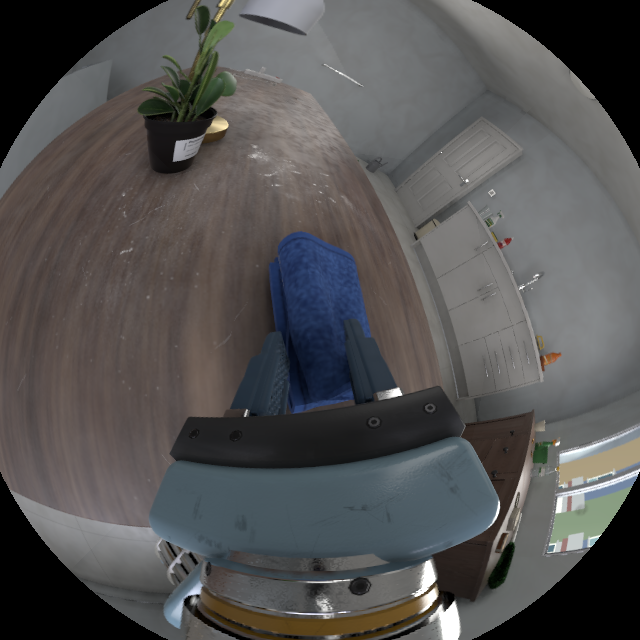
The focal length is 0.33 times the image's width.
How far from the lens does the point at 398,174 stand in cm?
298.4

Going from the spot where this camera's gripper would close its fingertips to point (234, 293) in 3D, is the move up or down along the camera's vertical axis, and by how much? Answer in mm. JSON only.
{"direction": "up", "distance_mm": 41}

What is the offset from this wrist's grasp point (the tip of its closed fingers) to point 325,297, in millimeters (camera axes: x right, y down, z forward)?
(8, -34, 11)

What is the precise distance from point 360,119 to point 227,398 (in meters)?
3.646

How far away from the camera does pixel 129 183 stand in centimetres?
14.9

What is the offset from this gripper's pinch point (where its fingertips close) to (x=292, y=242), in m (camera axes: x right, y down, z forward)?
(-0.020, -0.084, 0.024)

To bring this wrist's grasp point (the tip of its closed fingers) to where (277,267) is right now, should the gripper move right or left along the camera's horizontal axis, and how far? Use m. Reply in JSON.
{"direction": "left", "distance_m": 0.038}

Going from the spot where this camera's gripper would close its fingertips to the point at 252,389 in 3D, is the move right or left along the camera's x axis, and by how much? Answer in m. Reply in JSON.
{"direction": "left", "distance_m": 0.028}

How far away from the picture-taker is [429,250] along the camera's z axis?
204.6 cm

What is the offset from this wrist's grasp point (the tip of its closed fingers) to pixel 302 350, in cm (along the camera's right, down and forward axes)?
(-0.9, 0.5, -0.6)

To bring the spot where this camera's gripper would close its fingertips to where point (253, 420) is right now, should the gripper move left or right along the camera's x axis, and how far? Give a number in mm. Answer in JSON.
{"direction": "left", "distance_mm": 19}

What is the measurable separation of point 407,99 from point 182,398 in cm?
385.9

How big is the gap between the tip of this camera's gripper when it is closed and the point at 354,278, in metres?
0.092

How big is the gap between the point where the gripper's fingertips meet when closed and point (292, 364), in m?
0.032

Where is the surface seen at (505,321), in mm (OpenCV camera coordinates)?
(1601, 13, 1354)

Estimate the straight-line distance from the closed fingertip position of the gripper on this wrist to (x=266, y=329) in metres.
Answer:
0.061

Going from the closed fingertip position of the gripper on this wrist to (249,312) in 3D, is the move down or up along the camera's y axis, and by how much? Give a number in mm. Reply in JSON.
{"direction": "up", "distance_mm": 23}

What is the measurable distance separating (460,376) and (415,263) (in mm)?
1303

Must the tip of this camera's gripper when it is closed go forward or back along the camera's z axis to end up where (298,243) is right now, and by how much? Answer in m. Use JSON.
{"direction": "forward", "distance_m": 0.023}

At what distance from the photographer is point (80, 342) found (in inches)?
3.66
